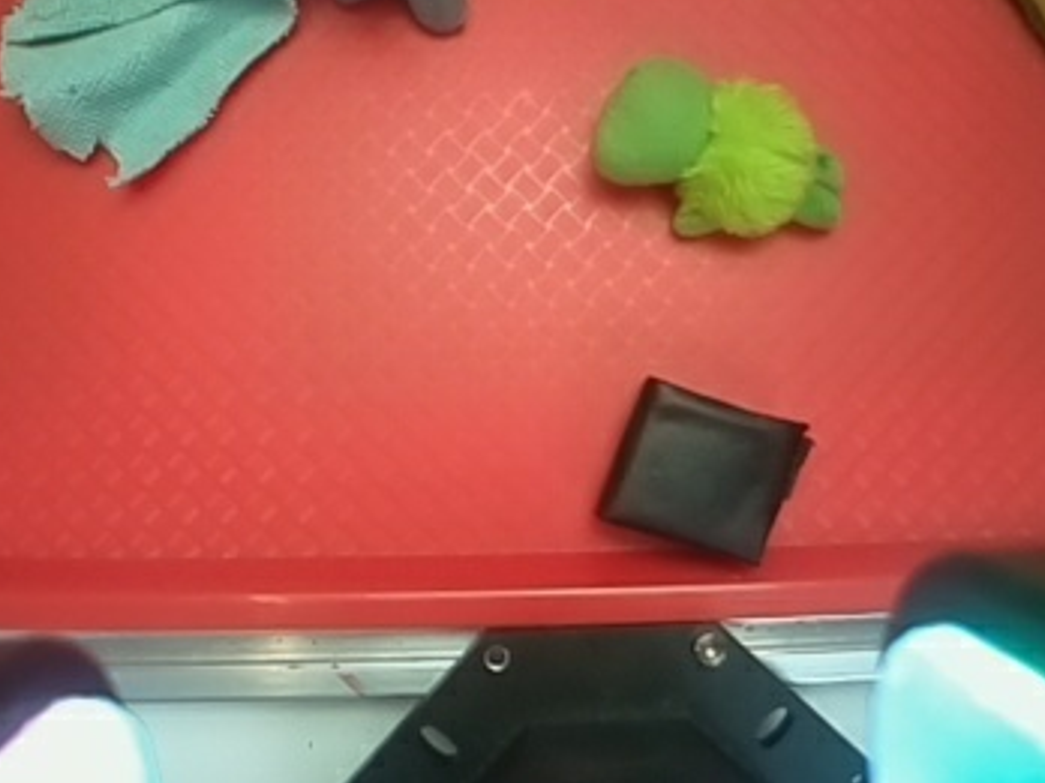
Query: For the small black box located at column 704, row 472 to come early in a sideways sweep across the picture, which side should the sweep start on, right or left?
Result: right
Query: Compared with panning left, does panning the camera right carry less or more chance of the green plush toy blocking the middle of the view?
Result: more
